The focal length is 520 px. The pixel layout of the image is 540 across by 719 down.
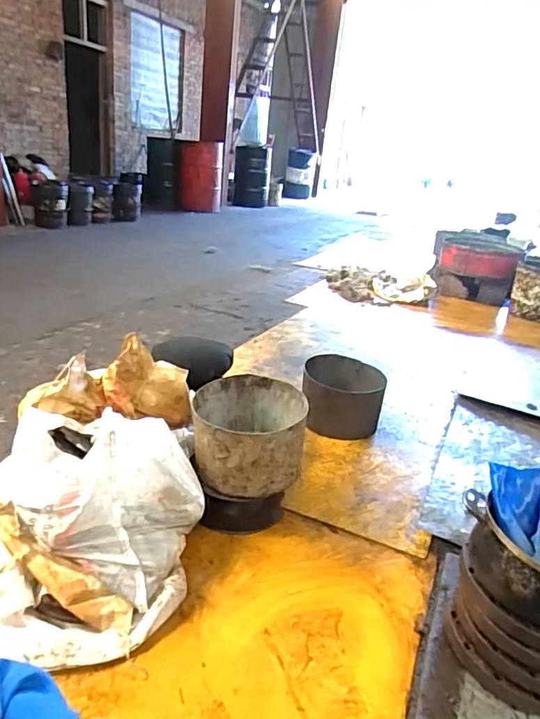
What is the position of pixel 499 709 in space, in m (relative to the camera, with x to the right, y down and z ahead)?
(0.390, 0.595, 0.875)

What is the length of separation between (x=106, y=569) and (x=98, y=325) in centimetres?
172.5

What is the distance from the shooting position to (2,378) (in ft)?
6.411

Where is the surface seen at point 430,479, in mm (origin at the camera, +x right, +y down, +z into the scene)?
(472, 353, 1517)

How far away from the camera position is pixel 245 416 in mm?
1464

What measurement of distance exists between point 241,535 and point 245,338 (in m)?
1.413

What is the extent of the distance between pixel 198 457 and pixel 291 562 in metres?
0.329

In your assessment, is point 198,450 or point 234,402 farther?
point 234,402

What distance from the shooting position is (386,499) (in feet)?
4.718

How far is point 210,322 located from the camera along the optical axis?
9.020 feet

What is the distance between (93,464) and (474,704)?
0.824m

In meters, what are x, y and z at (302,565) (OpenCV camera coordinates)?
(0.075, 0.479, 1.196)

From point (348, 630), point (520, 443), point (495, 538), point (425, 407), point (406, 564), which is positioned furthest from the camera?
point (425, 407)

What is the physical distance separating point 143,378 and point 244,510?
439 millimetres

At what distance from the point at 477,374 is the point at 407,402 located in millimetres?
494

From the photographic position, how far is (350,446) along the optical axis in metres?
1.688

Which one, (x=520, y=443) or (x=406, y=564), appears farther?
(x=520, y=443)

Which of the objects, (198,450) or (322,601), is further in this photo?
(198,450)

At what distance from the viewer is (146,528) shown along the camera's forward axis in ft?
3.573

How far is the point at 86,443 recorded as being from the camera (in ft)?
3.902

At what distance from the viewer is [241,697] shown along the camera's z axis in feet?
2.969

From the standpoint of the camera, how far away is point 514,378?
7.457 feet

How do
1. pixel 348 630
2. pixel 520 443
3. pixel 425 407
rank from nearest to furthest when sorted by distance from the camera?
pixel 348 630 < pixel 520 443 < pixel 425 407
